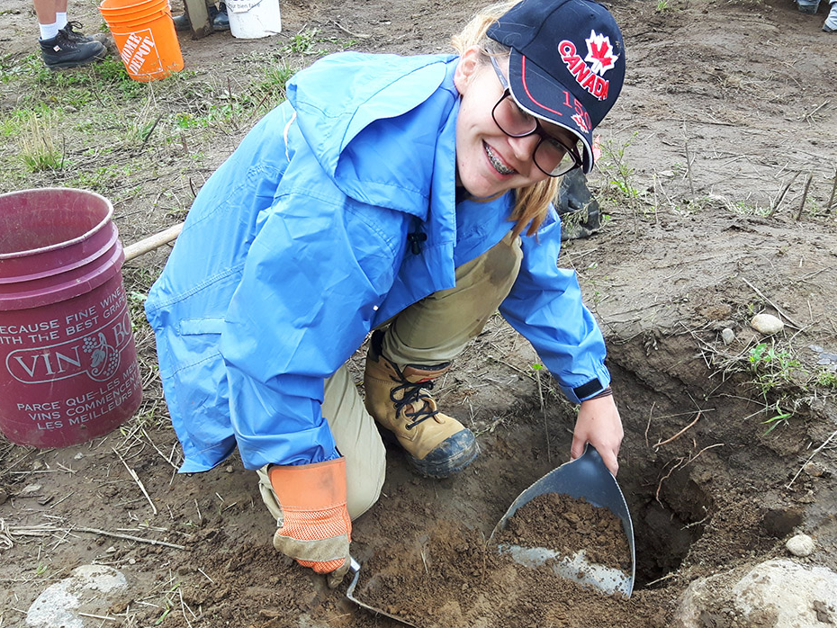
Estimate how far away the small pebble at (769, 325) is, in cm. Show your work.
Opposite edges: (751, 319), (782, 329)
Actual size: about 9.7 cm
Size in the image = sqrt((782 - 751)^2 + (329 - 319)^2) = 33 px
Focal length: about 790 px
Distance = focal length * actual size / size in the image = 790 * 9.7 / 33 = 232.2 cm
